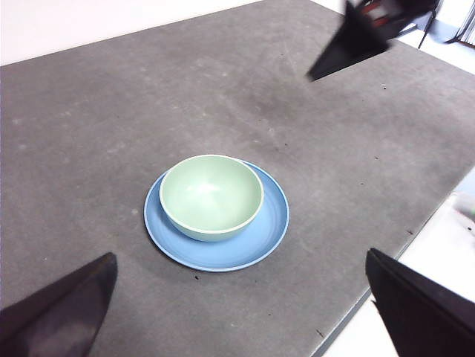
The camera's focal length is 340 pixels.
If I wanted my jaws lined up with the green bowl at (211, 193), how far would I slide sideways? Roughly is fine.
left by 2 inches
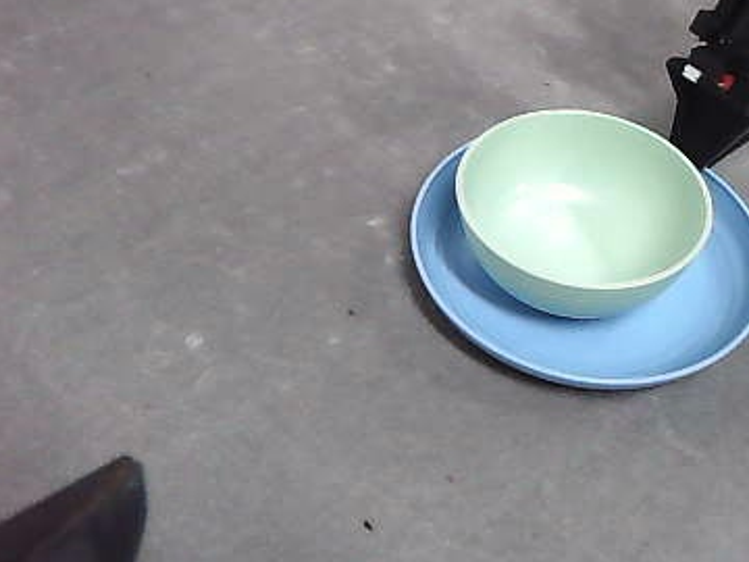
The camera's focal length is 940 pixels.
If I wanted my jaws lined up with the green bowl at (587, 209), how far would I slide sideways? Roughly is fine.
right by 2 inches
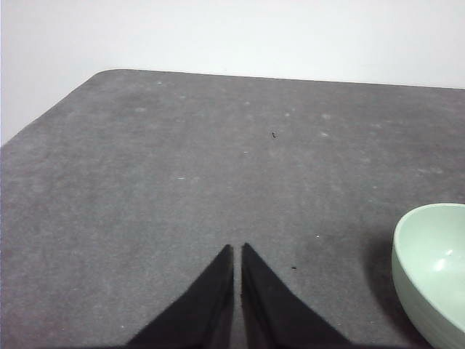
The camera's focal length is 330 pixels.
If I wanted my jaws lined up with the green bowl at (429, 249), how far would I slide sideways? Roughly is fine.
right by 6 inches
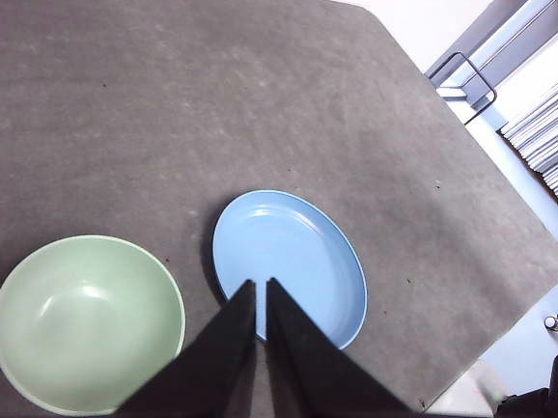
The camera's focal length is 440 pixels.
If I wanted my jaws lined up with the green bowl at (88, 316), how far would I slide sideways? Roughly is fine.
left by 6 inches
